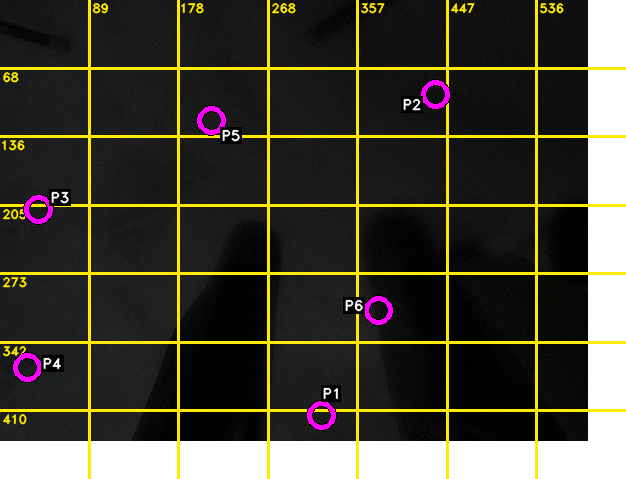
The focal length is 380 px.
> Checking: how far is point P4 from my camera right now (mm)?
Point P4 sits about 782 millimetres away.
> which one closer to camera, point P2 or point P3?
It's point P2.
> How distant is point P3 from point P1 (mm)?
Looks like 684 millimetres.
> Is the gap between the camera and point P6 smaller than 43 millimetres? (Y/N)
N.
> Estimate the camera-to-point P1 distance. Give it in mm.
I'd estimate 686 millimetres.
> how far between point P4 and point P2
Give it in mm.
approx 967 millimetres
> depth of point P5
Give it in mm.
669 millimetres.
